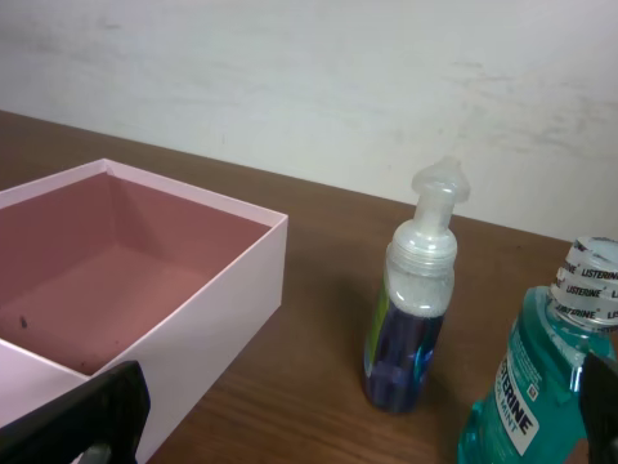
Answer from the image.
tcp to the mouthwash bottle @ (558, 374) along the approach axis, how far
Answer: around 6.6 cm
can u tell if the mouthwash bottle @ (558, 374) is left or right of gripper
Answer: right
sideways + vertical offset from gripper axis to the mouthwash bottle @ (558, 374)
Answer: 9.0 cm right / 5.9 cm down
